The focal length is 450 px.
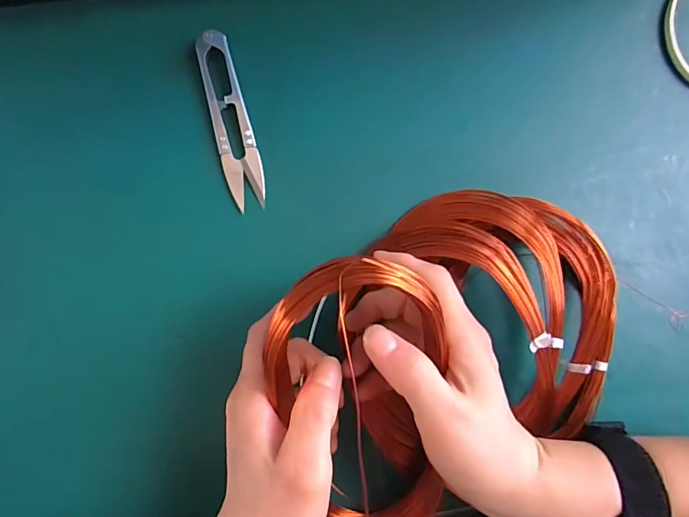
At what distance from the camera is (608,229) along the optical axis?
0.31m

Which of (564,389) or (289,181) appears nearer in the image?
(564,389)

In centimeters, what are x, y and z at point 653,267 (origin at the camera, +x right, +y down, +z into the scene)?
(20.4, 0.7, 30.6)

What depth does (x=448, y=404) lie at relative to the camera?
7.45 inches

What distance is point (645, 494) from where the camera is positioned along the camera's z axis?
8.02 inches

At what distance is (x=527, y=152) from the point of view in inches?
13.01

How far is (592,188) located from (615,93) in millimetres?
63

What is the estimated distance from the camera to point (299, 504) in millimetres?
186

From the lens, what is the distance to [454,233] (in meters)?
0.28

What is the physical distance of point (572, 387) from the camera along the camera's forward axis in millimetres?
275

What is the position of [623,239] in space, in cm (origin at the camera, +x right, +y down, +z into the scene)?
(18.6, -1.2, 31.0)

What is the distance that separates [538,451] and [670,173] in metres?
0.22

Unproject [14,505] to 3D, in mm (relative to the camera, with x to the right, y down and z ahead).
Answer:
(-212, 159, 274)

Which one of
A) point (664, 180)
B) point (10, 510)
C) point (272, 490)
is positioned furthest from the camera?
point (664, 180)

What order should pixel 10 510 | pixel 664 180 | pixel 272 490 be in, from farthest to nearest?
pixel 664 180
pixel 10 510
pixel 272 490

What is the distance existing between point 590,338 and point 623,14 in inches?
8.36

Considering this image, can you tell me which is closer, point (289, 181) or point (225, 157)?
point (225, 157)

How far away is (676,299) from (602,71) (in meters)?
0.16

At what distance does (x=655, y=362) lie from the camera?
0.30m

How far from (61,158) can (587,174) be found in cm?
34.7

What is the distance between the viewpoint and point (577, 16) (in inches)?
12.34

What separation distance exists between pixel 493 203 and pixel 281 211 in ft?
0.50

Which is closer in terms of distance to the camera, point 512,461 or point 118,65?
point 512,461
